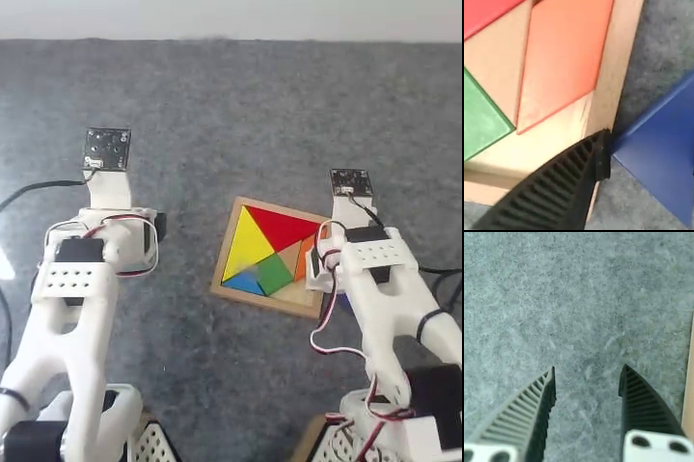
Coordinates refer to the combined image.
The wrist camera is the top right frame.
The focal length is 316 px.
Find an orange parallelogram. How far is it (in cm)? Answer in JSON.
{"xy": [571, 39], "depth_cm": 11.0}
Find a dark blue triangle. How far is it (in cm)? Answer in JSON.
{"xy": [667, 151], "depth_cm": 11.5}
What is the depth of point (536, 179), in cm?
9.5
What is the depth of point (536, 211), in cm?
8.4
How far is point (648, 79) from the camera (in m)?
0.117
